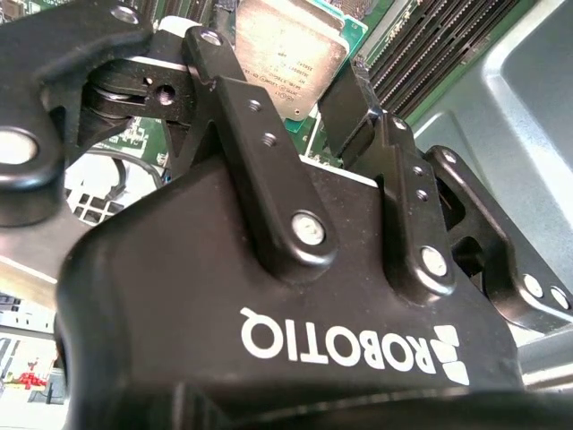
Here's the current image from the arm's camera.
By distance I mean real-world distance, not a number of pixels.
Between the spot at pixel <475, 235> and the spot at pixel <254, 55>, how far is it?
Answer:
10.6 cm
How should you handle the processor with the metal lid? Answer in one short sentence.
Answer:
Hold it gently by its edges and avoid touching the contacts on its underside.
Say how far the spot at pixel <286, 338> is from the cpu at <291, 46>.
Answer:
11.8 cm
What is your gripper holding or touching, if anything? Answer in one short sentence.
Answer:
It seems to be holding a flat, silver-grey computer chip with a green edge between its fingers.
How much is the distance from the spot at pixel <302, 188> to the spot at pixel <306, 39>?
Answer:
8.7 cm
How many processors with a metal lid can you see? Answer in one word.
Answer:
One
